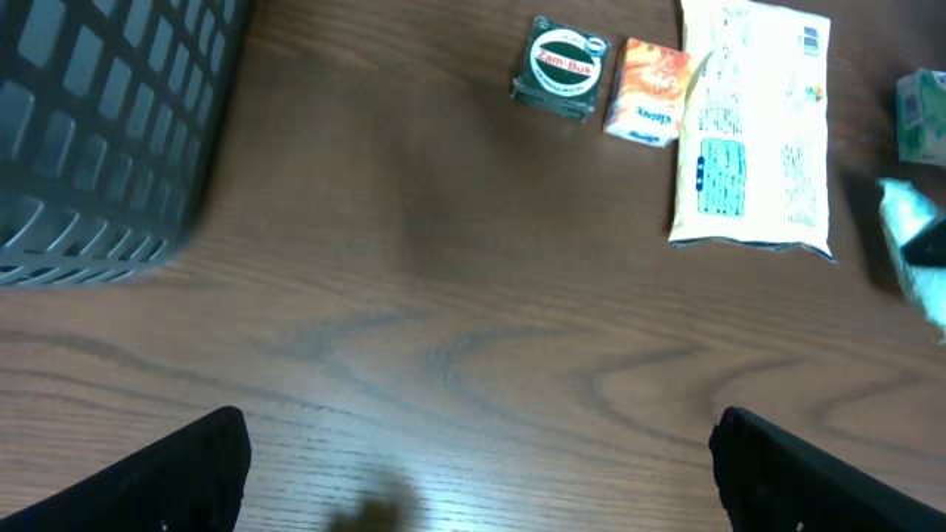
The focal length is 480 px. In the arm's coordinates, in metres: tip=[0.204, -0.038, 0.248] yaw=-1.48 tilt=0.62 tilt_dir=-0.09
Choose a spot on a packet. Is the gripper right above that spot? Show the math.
Packet: at (754, 132)
Where the gripper would land: (426, 367)
Offset right in the picture: about 0.242 m
Offset up in the picture: about 0.179 m
Picture right, in the arm's axes = (cos(yaw), sin(yaw)) = (cos(-1.48), sin(-1.48)) = (0.091, -0.996)
Picture up, in the arm's axes = (-sin(yaw), cos(yaw)) = (0.996, 0.091)
Move = offset right * picture right + offset up * picture up = 0.242 * (0.091, -0.996) + 0.179 * (0.996, 0.091) = (0.200, -0.225) m
Goal = tip + move = (0.204, -0.038) + (0.200, -0.225) = (0.404, -0.263) m
Length of the move = sqrt(0.200^2 + (-0.225)^2) = 0.301 m
Lined up (within 0.02 m)? 0.301 >= 0.02, so no
